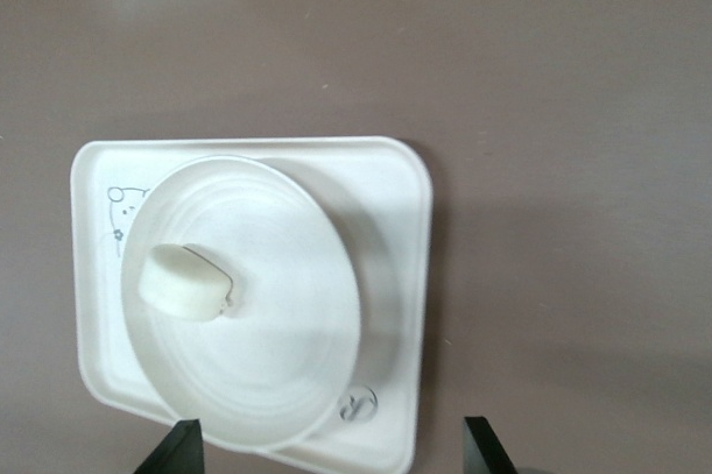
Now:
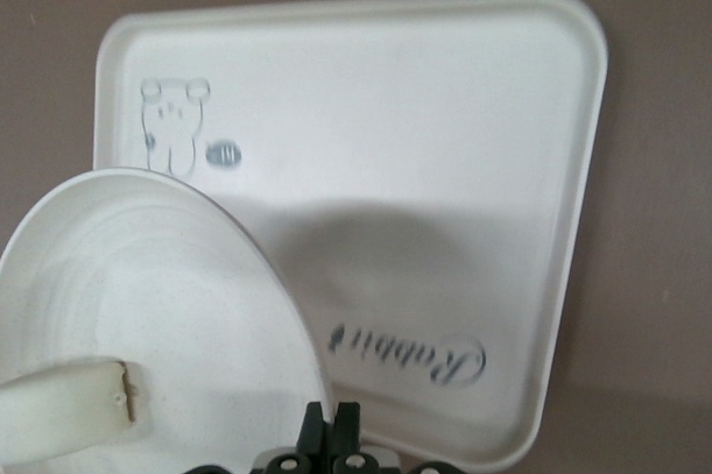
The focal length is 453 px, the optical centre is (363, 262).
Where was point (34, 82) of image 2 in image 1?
[26, 186]
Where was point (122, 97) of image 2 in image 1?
[95, 200]
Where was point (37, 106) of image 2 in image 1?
[30, 206]
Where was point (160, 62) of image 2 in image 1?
[120, 173]
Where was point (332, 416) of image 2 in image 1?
on the gripper
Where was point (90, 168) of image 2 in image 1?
[75, 256]
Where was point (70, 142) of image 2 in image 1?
[58, 235]
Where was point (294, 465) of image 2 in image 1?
on the gripper
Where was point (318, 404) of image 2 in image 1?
on the gripper
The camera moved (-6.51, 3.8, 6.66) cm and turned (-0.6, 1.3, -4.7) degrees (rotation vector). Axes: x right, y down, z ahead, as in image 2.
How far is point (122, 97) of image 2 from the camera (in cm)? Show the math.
Match in image 1: (95, 200)
Lens distortion: small
With the camera's turn undone = (95, 200) rotated by (0.6, -1.3, 4.7) degrees = (87, 172)
Shift in y = 172 − 97 = 75 px
Pixels from centre = 172 − 262 = -90 px
Depth = (focal length × move down − pixels from centre × move ahead) ÷ shift = (453 × 3.8 − (-90) × 6.66) ÷ 75 = (1721.4 − (-599.4)) ÷ 75 = 2320.8 ÷ 75 = 30.9 cm
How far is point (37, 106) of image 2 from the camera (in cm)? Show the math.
Match in image 1: (30, 206)
Lens distortion: small
With the camera's turn undone = (30, 206) rotated by (0.6, -1.3, 4.7) degrees = (19, 172)
Shift in y = 172 − 106 = 66 px
Pixels from centre = 172 − 262 = -90 px
Depth = (focal length × move down − pixels from centre × move ahead) ÷ shift = (453 × 3.8 − (-90) × 6.66) ÷ 66 = (1721.4 − (-599.4)) ÷ 66 = 2320.8 ÷ 66 = 35.2 cm
